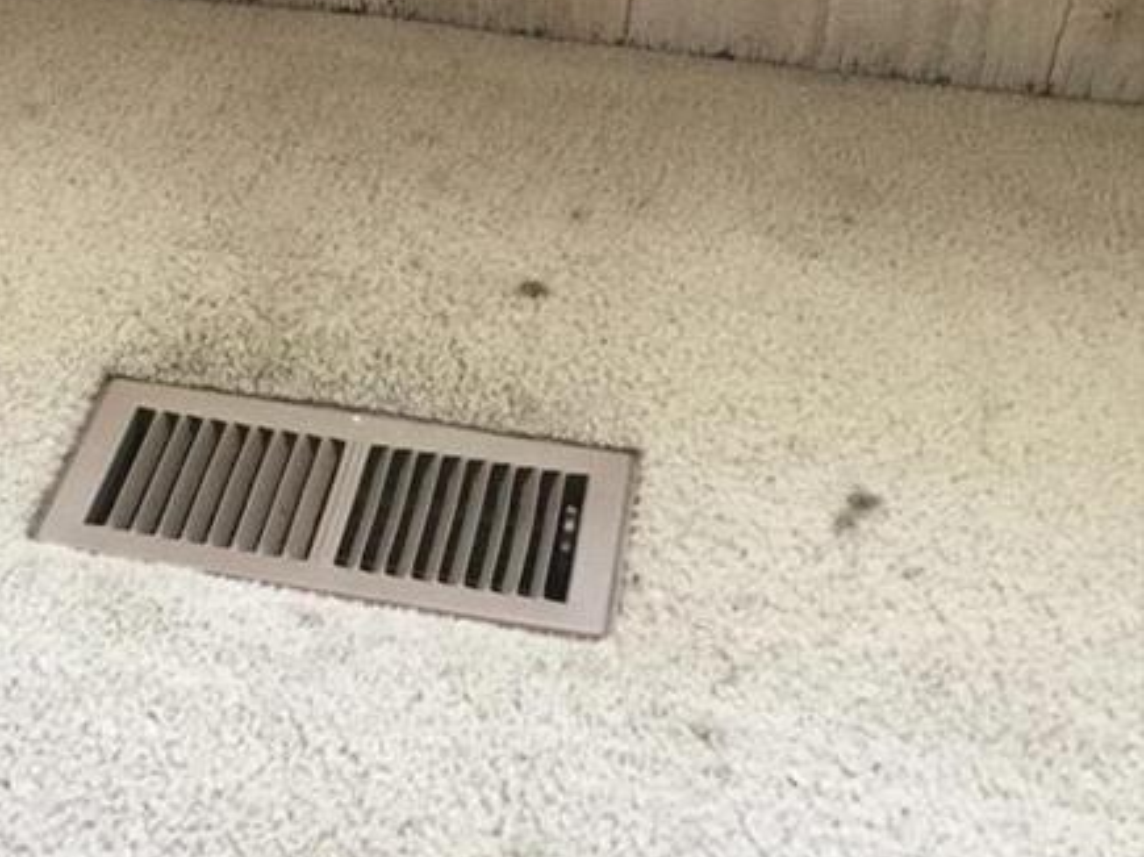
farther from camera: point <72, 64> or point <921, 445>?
point <72, 64>
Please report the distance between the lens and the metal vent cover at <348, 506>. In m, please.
1.42
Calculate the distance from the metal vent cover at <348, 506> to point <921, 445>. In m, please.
0.30
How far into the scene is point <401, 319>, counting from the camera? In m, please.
1.52
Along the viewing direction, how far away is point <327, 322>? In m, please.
1.53
